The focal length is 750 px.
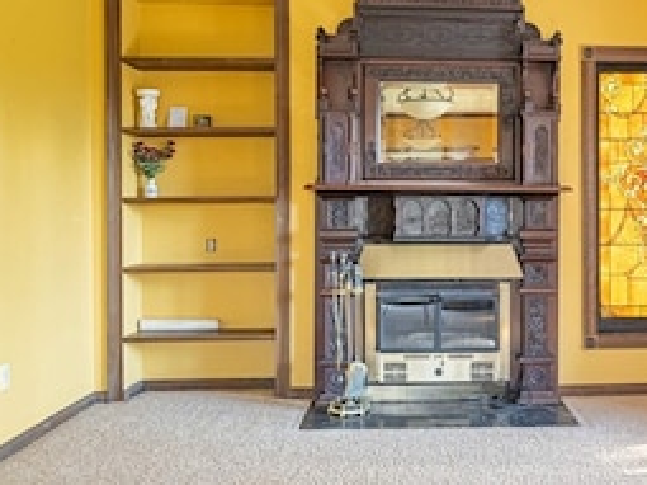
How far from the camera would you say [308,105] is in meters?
4.77

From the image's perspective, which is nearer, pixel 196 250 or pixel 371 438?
pixel 371 438

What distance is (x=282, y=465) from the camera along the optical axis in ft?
11.8

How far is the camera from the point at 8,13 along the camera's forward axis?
13.1 ft

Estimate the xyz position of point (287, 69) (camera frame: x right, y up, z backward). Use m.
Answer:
(-0.19, 1.08, -4.76)

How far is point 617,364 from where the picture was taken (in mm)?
4572

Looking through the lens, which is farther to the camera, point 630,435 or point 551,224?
point 551,224

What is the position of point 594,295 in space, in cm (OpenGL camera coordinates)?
(175, -34, -457)

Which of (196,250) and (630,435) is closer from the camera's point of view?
(630,435)

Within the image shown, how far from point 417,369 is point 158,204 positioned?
2.00m

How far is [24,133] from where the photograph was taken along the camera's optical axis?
4138 mm

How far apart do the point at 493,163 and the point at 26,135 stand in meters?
2.59

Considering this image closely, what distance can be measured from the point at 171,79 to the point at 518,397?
3059 millimetres

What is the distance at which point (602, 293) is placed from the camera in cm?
461

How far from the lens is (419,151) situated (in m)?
4.62

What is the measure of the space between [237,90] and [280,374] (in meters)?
1.88

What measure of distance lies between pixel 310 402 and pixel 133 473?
134cm

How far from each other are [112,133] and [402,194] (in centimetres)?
183

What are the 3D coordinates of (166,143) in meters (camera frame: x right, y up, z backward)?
(-0.97, 0.65, -5.11)

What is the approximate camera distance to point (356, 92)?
4602 mm

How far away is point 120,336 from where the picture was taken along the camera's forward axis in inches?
194
